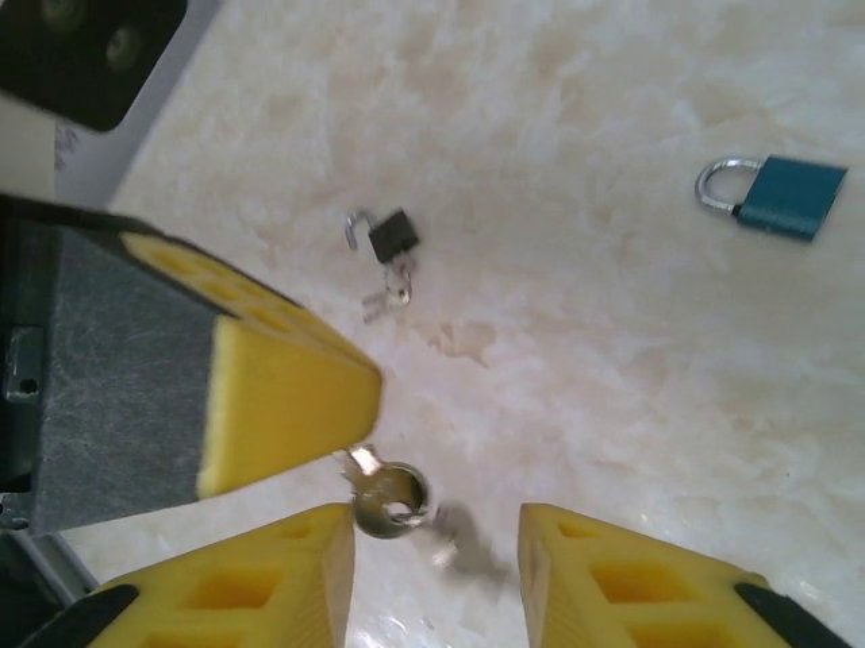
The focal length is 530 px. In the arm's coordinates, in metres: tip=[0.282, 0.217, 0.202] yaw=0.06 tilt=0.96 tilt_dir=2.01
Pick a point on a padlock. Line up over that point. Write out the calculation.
Padlock: at (788, 201)
Going straight down, the gripper lands at: (627, 549)
Offset right in the picture ≈ 0.101 m
Offset up in the picture ≈ 0.153 m
Picture right, in the arm's axes = (cos(yaw), sin(yaw)) = (cos(0.06), sin(0.06)) = (0.998, 0.060)
Picture up, in the arm's axes = (-sin(yaw), cos(yaw)) = (-0.060, 0.998)
Move = offset right * picture right + offset up * picture up = 0.101 * (0.998, 0.060) + 0.153 * (-0.060, 0.998) = (0.092, 0.159) m
Target = tip + move = (0.282, 0.217) + (0.092, 0.159) = (0.374, 0.376) m
Length of the move = sqrt(0.092^2 + 0.159^2) = 0.184 m
Lined up to begin with (within 0.02 m)? 0.184 >= 0.02, so no
